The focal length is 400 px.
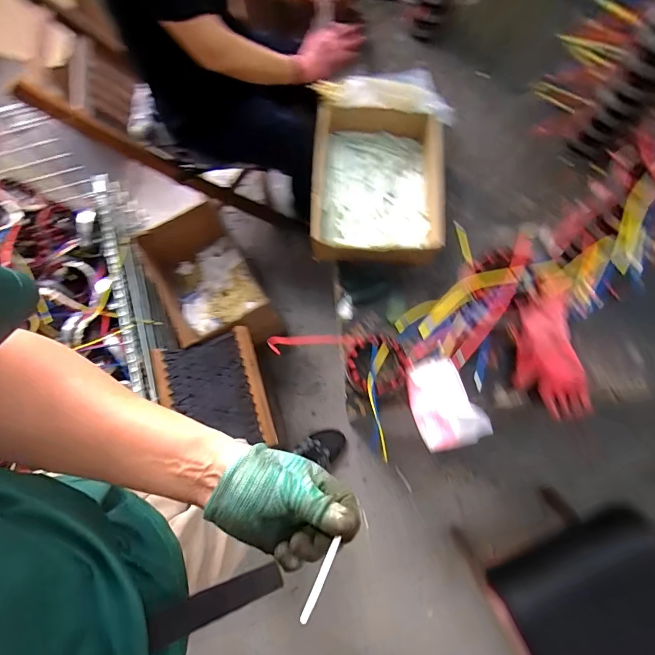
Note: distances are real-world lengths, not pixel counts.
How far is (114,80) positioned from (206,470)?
3.564ft

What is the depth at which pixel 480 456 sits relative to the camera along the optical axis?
1.185m

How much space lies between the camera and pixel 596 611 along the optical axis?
844 mm

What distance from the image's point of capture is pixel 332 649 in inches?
44.50

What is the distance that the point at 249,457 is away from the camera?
0.357 meters

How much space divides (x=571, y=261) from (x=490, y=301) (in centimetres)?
22.0

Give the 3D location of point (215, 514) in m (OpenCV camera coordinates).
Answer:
(-0.097, 0.162, 0.351)

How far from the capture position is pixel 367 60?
1025 mm

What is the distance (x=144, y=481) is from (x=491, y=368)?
62.0 centimetres

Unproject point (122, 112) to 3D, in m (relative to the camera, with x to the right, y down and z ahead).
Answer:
(-0.536, -0.564, 1.058)

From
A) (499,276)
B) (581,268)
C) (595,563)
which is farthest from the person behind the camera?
(595,563)

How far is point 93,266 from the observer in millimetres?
1054

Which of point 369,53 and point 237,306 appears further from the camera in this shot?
point 237,306

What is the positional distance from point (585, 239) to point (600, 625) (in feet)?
2.564

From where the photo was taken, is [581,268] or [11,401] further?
[581,268]

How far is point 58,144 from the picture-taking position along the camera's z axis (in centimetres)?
96.0

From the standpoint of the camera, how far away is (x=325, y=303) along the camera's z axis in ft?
4.063

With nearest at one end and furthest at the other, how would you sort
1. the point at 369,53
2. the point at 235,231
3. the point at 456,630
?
the point at 369,53, the point at 456,630, the point at 235,231

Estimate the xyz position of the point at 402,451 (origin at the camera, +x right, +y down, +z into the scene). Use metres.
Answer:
(0.226, 0.372, 1.215)

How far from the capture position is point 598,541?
918 mm

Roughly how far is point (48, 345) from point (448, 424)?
591mm

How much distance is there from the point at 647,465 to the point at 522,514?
0.379m

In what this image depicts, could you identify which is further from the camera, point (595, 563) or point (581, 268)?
point (595, 563)
